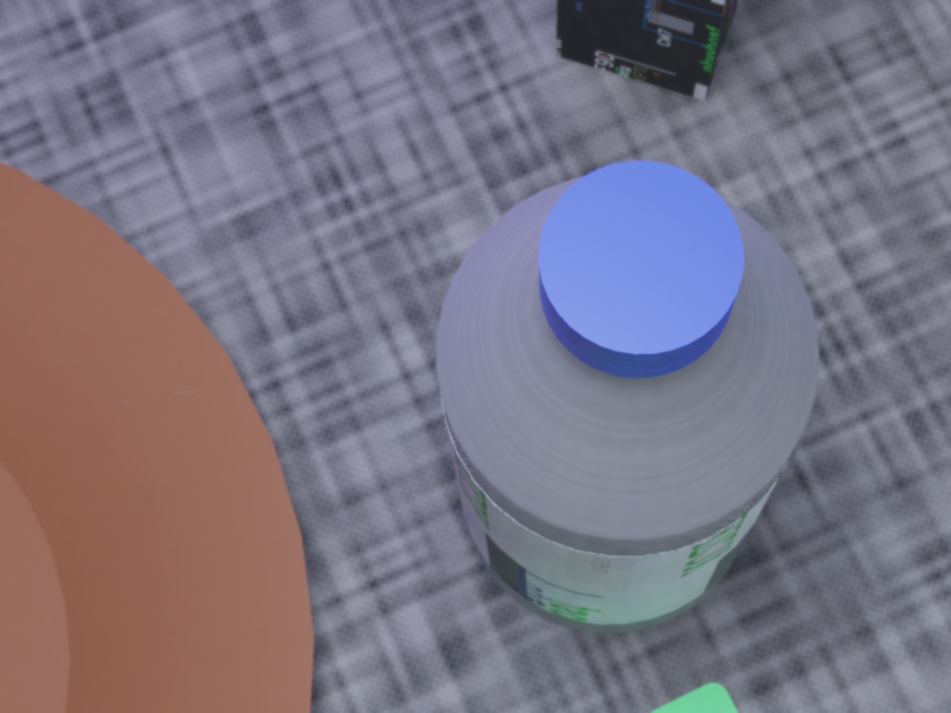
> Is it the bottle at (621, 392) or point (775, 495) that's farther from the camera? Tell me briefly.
I think point (775, 495).
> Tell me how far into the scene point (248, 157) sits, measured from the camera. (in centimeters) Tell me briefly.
46.0 cm from the camera.
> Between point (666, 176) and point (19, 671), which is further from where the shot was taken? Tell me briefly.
point (19, 671)
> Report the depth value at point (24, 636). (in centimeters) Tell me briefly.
It's about 42.5 cm away.
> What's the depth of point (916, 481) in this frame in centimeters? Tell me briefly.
Around 43.3 cm.
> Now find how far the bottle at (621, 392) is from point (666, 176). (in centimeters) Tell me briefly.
They're about 3.5 cm apart.
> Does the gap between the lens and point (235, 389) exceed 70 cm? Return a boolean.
false
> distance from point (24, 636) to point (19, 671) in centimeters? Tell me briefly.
Straight line: 0.8 cm.
